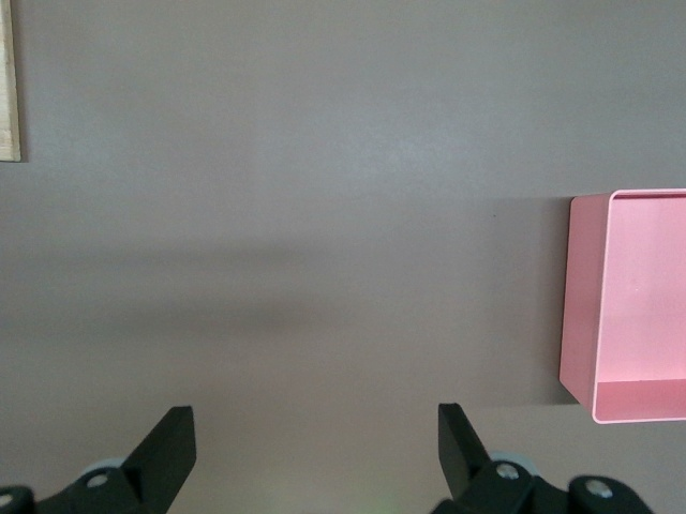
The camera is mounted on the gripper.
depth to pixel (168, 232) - 61 cm
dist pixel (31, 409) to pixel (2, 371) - 7 cm
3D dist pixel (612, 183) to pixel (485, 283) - 24 cm
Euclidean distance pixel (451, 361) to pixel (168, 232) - 47 cm
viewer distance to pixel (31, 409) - 64 cm
